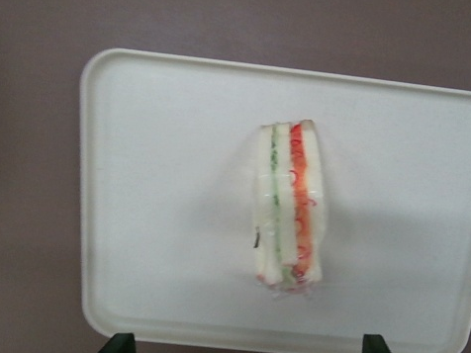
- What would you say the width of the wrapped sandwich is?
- Roughly 55mm
